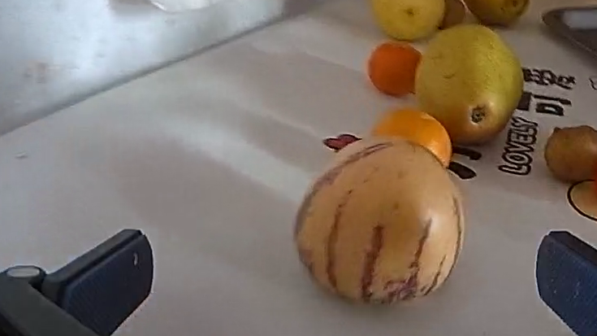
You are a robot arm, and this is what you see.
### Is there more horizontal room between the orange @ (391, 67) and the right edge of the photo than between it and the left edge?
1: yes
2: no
2

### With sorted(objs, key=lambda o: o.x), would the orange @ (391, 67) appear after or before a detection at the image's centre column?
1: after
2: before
1

